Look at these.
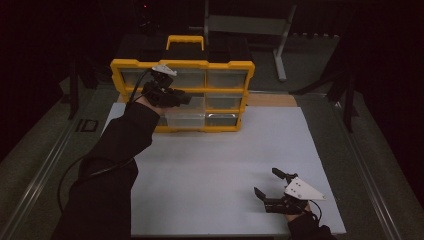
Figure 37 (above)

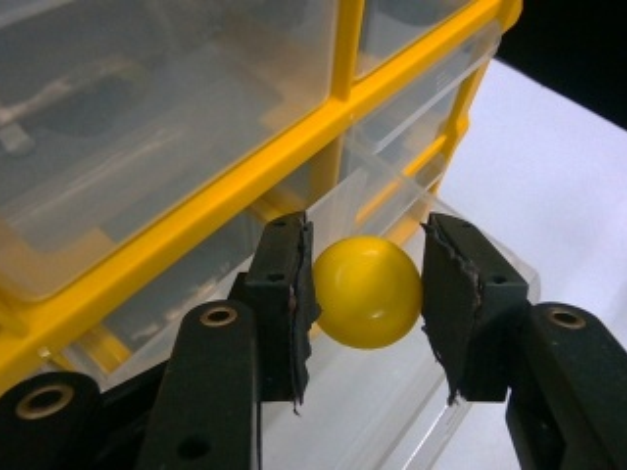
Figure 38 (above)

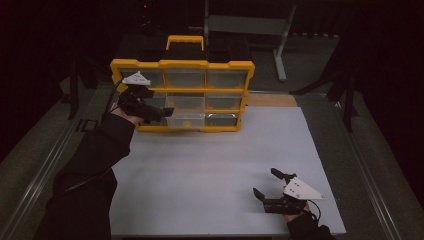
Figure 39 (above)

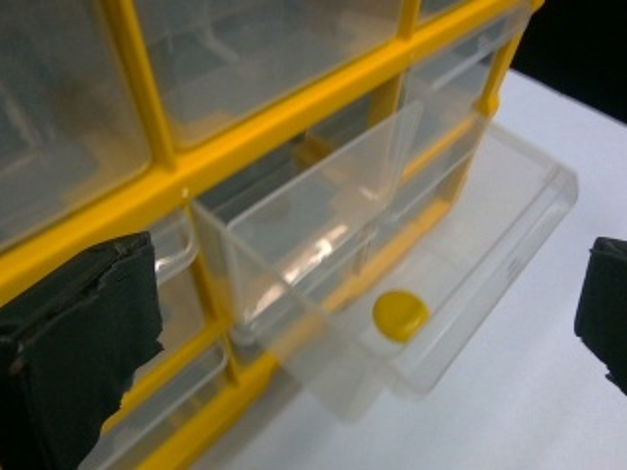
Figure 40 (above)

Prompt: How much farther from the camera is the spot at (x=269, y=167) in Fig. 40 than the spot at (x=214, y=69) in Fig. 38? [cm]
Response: 7.3 centimetres

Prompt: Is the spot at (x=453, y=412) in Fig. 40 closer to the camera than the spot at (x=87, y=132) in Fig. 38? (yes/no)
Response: No

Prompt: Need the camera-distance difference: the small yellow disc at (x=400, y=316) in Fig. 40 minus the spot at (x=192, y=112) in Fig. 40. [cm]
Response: 7.3 centimetres

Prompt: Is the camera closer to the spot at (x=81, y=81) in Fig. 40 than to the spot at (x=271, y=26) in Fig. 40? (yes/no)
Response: Yes

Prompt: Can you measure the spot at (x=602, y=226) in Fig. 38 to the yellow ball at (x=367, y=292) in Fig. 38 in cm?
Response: 41.2 centimetres

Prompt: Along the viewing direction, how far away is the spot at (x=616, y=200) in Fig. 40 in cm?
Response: 43.0 centimetres

